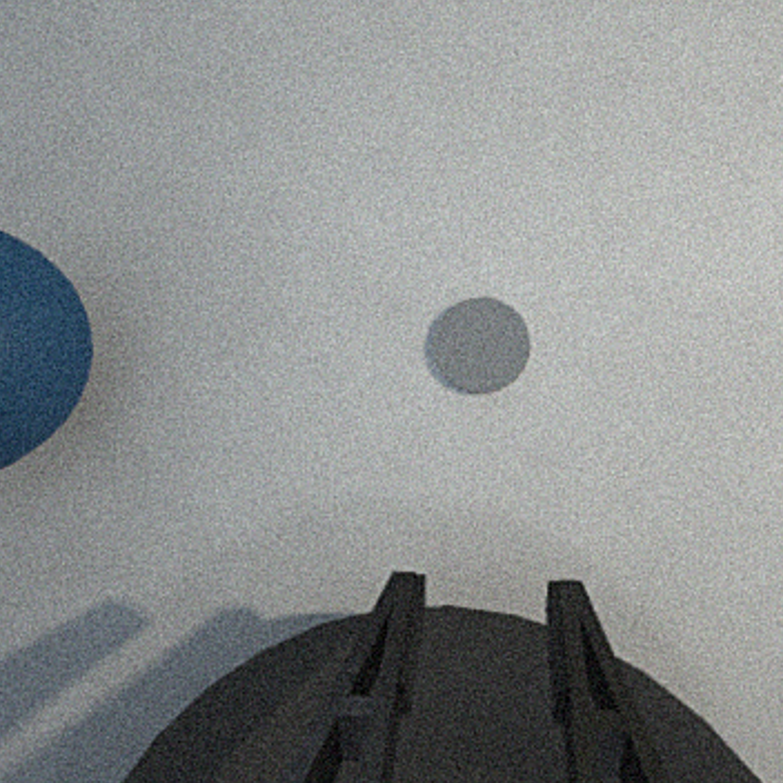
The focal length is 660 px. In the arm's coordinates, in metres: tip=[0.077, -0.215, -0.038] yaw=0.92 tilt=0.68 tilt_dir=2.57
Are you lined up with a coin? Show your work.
Coin: pixel (481, 345)
Where the gripper would land, going straight down: (502, 554)
Error right in the image ≈ -0.007 m
Error up in the image ≈ 0.047 m
Image right, in the arm's axes = (cos(yaw), sin(yaw)) = (cos(0.92), sin(0.92)) = (0.606, 0.796)
Image up, in the arm's axes = (-sin(yaw), cos(yaw)) = (-0.796, 0.606)
Move = error right × image right + error up × image up = -0.007 × (0.606, 0.796) + 0.047 × (-0.796, 0.606) = (-0.042, 0.023) m
Goal = tip + move = (0.077, -0.215) + (-0.042, 0.023) = (0.035, -0.192) m
Distance to move = √((-0.042)² + 0.023²) = 0.048 m
Lined up (within 0.02 m)? 0.048 ≥ 0.02, so no
